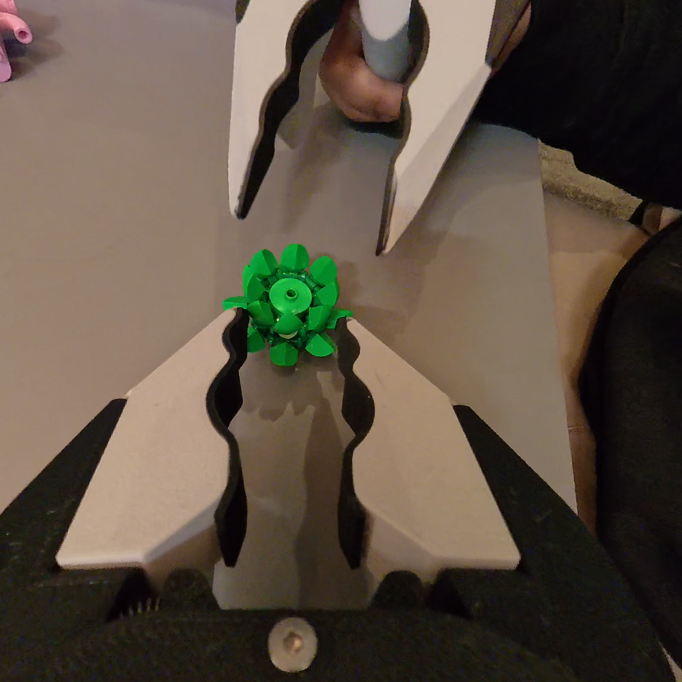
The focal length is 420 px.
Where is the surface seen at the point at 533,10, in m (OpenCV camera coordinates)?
(0.094, -0.166, 0.230)

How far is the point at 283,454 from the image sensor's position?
16.0cm

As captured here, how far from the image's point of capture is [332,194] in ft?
0.746

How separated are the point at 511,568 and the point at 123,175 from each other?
0.747 feet

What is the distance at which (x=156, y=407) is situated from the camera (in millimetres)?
88

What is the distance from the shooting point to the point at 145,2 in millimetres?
270

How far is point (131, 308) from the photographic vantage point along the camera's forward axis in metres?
0.174

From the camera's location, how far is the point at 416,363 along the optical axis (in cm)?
19.2

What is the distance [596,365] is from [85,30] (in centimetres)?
34.9

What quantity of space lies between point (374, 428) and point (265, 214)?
156mm

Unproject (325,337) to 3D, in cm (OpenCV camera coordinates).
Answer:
(-0.7, -0.1, 15.8)

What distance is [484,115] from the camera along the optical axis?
0.278 meters

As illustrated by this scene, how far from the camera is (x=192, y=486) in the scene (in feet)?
0.232

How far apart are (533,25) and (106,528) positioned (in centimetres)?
29.0

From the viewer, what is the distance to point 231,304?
0.158 metres

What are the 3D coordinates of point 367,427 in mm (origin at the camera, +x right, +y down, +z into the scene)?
(5, 21, 99)

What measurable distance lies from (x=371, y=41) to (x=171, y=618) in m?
0.210
